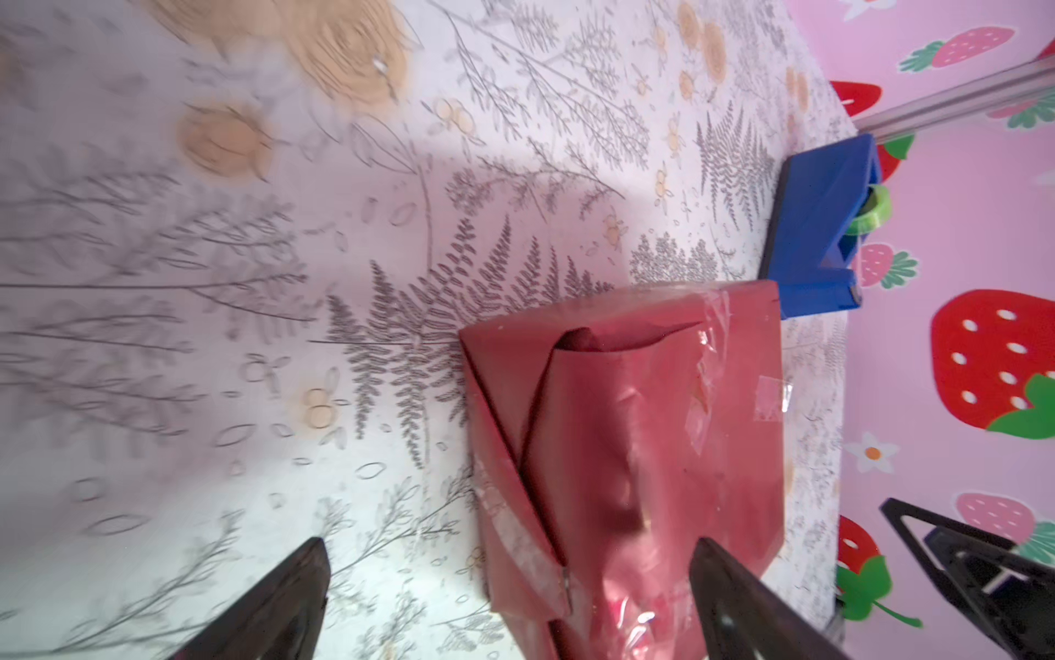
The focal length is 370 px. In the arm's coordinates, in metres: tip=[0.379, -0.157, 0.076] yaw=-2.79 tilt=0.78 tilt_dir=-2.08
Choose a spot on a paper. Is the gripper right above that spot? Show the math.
Paper: at (628, 428)
Going straight down, the gripper lands at: (404, 484)
Offset right in the picture ≈ 0.030 m
Offset up in the picture ≈ 0.029 m
Picture right, in the arm's axes = (cos(yaw), sin(yaw)) = (cos(-2.79), sin(-2.79)) = (-0.939, -0.344)
Picture up, in the arm's axes = (-sin(yaw), cos(yaw)) = (0.344, -0.939)
Move = offset right · picture right + offset up · picture up = 0.030 · (-0.939, -0.344) + 0.029 · (0.344, -0.939) = (-0.018, -0.038) m
Target = tip + move = (0.379, -0.157) + (-0.018, -0.038) = (0.361, -0.195) m
Length of the move = √((-0.018)² + (-0.038)²) = 0.042 m
Lined up (within 0.02 m)? 0.042 ≥ 0.02, so no
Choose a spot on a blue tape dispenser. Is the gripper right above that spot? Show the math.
Blue tape dispenser: at (816, 229)
Going straight down, the gripper lands at: (404, 484)
Offset right in the picture ≈ 0.367 m
Offset up in the picture ≈ 0.153 m
Picture right, in the arm's axes = (cos(yaw), sin(yaw)) = (cos(-2.79), sin(-2.79)) = (-0.939, -0.344)
Picture up, in the arm's axes = (-sin(yaw), cos(yaw)) = (0.344, -0.939)
Move = offset right · picture right + offset up · picture up = 0.367 · (-0.939, -0.344) + 0.153 · (0.344, -0.939) = (-0.292, -0.270) m
Target = tip + move = (0.379, -0.157) + (-0.292, -0.270) = (0.087, -0.427) m
Length of the move = √((-0.292)² + (-0.270)²) = 0.398 m
Lined up (within 0.02 m)? 0.398 ≥ 0.02, so no
